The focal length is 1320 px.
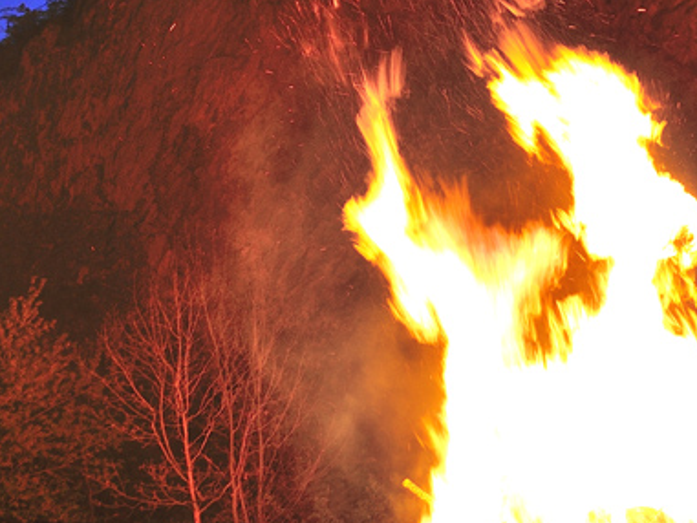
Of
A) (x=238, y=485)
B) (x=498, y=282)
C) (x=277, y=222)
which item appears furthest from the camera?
(x=277, y=222)

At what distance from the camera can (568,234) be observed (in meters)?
13.3

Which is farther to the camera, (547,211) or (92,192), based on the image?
(92,192)

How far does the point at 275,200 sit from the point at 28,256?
6.78 metres

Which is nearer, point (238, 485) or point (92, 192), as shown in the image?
point (238, 485)

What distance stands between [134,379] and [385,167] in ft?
50.3

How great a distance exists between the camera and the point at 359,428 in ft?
96.0

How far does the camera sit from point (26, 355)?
26573 millimetres

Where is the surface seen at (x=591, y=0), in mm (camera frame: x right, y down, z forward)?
(5620, -6037, 30473)

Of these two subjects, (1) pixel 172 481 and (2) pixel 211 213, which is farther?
(2) pixel 211 213

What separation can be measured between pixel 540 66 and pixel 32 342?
636 inches

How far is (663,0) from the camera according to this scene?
30.3 m

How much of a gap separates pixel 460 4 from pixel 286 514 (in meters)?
12.4

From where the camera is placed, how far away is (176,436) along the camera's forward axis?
27139mm

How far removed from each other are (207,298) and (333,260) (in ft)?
14.3

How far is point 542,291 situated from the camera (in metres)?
12.9

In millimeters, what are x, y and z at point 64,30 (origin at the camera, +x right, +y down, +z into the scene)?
(-7688, -6275, 35344)

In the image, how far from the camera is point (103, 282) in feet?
105

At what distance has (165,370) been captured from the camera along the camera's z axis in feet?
85.8

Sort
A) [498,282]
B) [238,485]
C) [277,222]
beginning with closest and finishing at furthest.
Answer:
[498,282] → [238,485] → [277,222]

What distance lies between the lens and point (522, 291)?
1295cm

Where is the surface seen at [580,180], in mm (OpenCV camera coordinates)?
(2363, -833, 13458)

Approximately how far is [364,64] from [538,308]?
1933 centimetres
